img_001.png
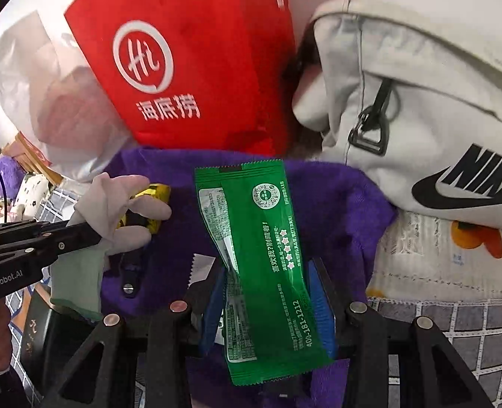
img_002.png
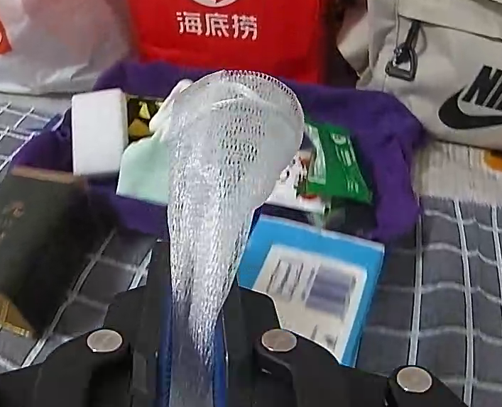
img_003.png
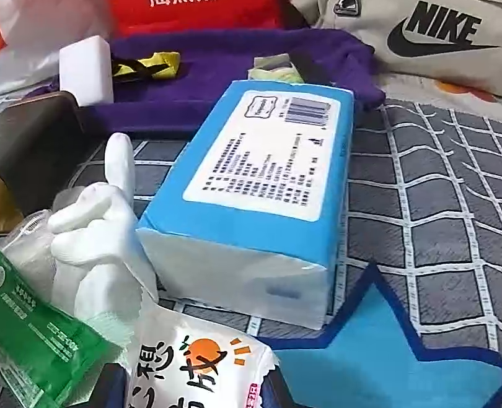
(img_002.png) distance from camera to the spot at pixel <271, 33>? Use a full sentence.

The spot at pixel <271, 33> lies at roughly 0.436 metres from the camera.

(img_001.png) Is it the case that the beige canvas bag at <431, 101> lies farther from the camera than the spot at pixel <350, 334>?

Yes.

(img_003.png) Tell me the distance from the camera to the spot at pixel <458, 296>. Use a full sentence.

The spot at pixel <458, 296> lies at roughly 0.186 metres from the camera.

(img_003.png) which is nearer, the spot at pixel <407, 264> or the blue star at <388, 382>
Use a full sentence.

Comparing how far the spot at pixel <407, 264> and the blue star at <388, 382> are from the camera, the nearer is the blue star at <388, 382>.

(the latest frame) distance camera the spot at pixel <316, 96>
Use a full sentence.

The camera is separated from the spot at pixel <316, 96> by 0.242 metres.

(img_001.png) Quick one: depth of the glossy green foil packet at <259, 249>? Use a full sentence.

From the look of it, the glossy green foil packet at <259, 249> is 0.113 metres from the camera.

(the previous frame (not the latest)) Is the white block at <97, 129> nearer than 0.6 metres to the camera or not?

Yes.

